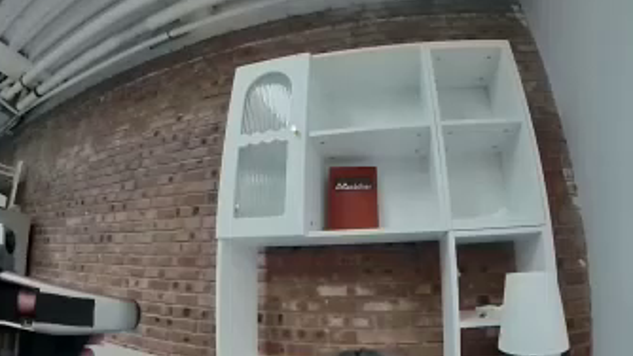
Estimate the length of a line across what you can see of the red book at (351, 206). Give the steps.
Real size ≈ 22.5 cm
Endpoints: (351, 167), (351, 230)
Size in the image = 230 - 167 = 63 px
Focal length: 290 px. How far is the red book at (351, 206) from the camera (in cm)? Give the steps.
Distance = focal length × real size / size in the image = 290 × 22.5 / 63 = 103.6 cm
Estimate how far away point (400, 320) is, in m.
1.028
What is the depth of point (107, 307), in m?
0.142
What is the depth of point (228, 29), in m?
1.526
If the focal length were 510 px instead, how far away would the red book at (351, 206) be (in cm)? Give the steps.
Distance = focal length × real size / size in the image = 510 × 22.5 / 63 = 182.1 cm
